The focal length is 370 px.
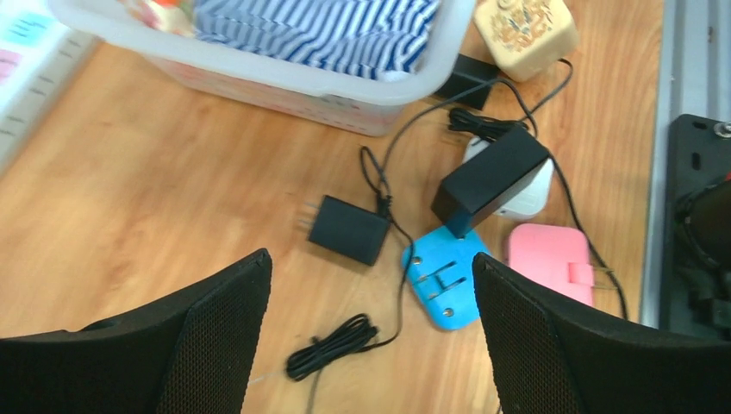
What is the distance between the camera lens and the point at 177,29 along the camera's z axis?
283 mm

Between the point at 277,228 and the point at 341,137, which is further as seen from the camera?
the point at 341,137

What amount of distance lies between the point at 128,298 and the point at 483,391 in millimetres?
254

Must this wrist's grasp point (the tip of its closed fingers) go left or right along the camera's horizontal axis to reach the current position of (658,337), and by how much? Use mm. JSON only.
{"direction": "right", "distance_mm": 52}

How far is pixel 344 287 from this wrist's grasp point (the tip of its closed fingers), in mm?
123

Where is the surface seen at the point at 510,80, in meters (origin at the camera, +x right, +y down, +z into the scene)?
(0.121, -0.113, 0.323)

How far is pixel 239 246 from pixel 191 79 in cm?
14.0

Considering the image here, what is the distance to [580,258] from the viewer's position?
0.254 meters

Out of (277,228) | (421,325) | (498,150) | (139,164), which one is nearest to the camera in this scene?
(498,150)

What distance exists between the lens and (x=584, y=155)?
300 millimetres

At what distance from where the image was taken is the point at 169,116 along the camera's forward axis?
321mm

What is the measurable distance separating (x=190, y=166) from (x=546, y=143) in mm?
293

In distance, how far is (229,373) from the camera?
4.21 inches

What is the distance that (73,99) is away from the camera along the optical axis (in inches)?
12.92

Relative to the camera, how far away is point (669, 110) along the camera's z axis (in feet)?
1.030

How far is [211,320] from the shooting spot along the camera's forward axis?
9.5 cm

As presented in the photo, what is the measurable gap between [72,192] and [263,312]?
0.260 meters

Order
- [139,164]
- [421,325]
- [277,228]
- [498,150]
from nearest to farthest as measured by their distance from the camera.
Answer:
[498,150]
[421,325]
[277,228]
[139,164]

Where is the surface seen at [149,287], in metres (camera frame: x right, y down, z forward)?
(-0.162, 0.056, 0.268)

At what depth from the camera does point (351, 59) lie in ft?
0.902

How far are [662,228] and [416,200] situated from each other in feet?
0.609

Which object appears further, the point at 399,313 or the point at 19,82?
the point at 19,82

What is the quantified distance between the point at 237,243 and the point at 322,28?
0.599 ft

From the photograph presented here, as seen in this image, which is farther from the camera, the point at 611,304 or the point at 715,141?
the point at 715,141

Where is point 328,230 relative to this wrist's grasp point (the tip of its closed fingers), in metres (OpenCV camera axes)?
(-0.028, -0.005, 0.103)

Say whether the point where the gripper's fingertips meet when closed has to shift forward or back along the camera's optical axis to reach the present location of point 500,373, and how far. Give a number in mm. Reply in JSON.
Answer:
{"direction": "back", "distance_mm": 34}

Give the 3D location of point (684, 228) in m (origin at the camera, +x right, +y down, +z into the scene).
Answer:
(0.223, 0.012, 0.263)
